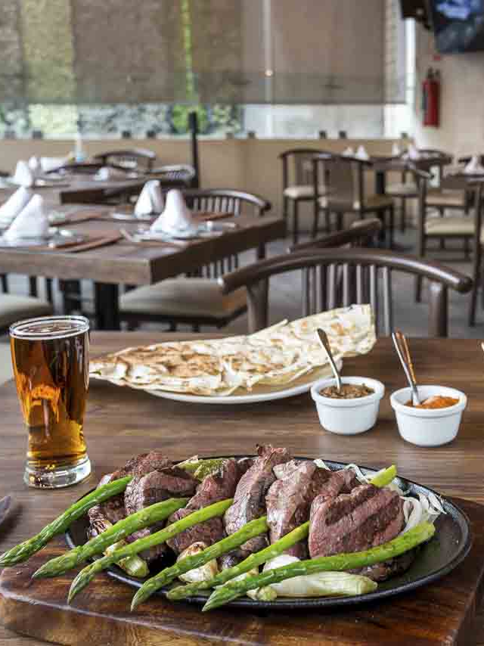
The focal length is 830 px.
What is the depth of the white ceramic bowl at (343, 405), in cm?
109.5
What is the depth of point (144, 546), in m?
0.658
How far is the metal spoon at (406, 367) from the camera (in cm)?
116.5
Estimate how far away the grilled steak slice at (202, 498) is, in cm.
69.7
